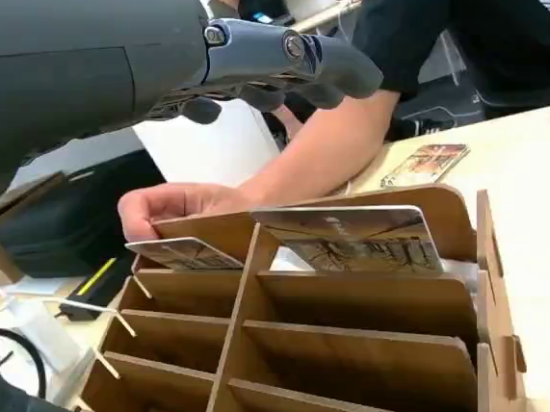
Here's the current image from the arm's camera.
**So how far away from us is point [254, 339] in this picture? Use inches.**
7.4 inches

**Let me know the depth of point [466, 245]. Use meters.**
0.182 meters

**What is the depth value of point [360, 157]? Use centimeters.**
49.6 centimeters

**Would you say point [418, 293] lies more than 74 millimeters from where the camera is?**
Yes

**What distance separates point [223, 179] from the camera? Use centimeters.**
51.3 centimeters

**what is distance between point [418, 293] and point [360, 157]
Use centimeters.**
34.8 centimeters

